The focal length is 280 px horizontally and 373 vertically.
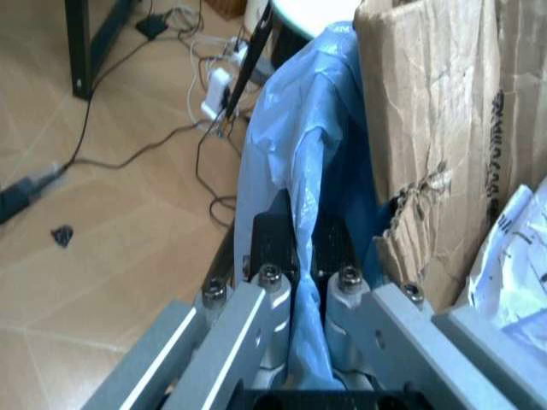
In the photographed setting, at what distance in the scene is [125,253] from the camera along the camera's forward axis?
0.862m

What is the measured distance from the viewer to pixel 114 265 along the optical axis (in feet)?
2.733

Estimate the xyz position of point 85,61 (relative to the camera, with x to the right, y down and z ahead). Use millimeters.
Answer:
(-653, -382, 958)

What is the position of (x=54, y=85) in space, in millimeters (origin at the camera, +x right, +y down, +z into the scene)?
(-812, -341, 1023)

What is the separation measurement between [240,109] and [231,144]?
0.214 meters

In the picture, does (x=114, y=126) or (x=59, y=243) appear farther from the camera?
(x=114, y=126)

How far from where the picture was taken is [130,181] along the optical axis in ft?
3.207

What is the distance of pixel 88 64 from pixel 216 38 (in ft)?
2.708

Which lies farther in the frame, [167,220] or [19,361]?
[167,220]

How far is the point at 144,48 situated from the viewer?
1322 mm

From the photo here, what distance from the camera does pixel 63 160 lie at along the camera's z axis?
910 millimetres

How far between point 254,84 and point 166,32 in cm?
50.4

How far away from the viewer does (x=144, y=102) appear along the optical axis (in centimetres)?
117.2

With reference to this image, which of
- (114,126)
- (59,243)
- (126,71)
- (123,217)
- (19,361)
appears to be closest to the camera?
(19,361)

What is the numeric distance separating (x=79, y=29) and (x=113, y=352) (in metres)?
0.773

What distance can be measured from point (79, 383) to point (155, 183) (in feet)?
1.716

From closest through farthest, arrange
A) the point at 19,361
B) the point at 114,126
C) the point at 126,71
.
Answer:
the point at 19,361, the point at 114,126, the point at 126,71

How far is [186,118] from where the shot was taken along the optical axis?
1233mm

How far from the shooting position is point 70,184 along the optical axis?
2.904ft

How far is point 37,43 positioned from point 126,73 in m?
0.312

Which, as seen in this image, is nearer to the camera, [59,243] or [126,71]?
[59,243]

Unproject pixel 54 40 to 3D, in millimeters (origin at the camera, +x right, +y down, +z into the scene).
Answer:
(-888, -512, 1119)

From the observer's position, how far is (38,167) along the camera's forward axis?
865 mm
